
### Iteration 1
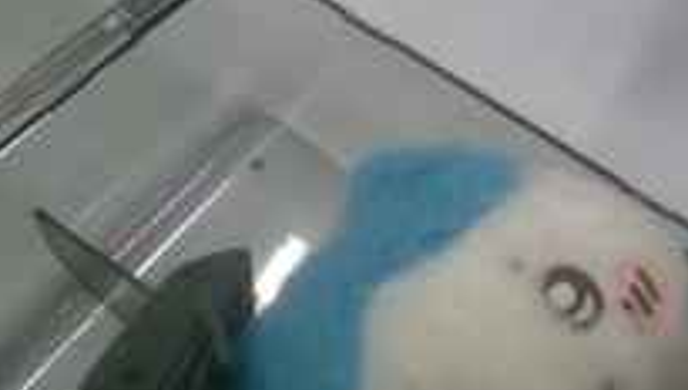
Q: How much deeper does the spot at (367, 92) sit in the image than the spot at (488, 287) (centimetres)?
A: 12.1 centimetres
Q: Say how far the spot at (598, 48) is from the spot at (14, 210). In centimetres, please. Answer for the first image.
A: 16.0 centimetres

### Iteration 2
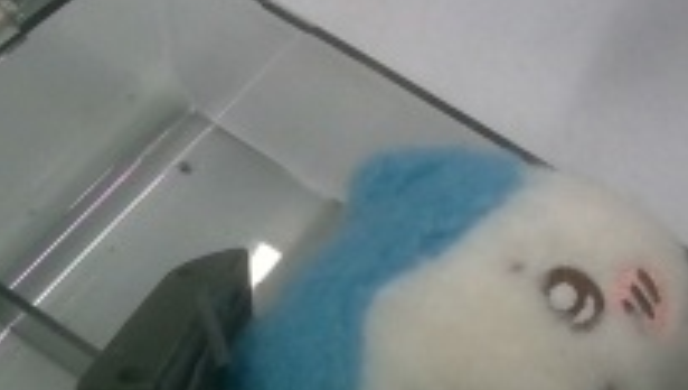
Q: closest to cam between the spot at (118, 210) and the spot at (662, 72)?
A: the spot at (118, 210)
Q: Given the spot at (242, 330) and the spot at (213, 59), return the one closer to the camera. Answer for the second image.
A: the spot at (242, 330)
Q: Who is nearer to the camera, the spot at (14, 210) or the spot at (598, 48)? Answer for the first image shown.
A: the spot at (14, 210)
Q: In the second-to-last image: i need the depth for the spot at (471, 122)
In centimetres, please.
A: 18.6 centimetres
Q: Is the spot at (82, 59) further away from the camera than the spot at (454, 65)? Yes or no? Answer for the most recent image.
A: no
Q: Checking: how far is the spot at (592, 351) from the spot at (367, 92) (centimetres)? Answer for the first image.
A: 13.1 centimetres
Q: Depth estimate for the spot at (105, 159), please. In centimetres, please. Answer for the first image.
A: 14.5 centimetres
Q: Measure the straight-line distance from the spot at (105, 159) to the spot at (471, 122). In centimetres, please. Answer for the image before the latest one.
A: 8.9 centimetres
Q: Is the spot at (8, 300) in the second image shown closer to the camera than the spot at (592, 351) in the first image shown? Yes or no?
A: no
